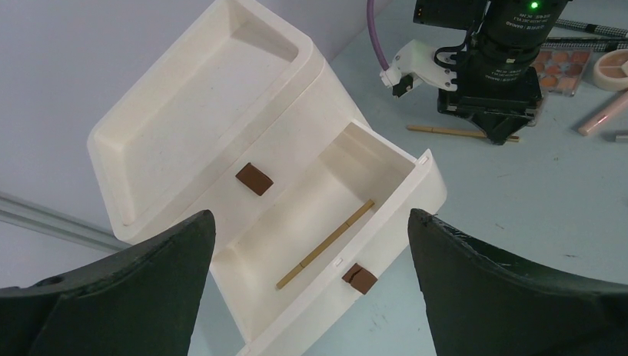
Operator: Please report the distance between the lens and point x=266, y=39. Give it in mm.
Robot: I'd say 369 millimeters.
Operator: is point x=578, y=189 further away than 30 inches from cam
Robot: no
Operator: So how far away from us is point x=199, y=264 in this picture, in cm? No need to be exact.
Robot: Looks like 13 centimeters.
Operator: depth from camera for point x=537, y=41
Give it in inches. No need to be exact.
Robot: Around 12 inches.
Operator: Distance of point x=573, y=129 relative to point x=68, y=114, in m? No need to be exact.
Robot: Somewhere around 0.71 meters.
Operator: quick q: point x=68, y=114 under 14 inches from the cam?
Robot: no
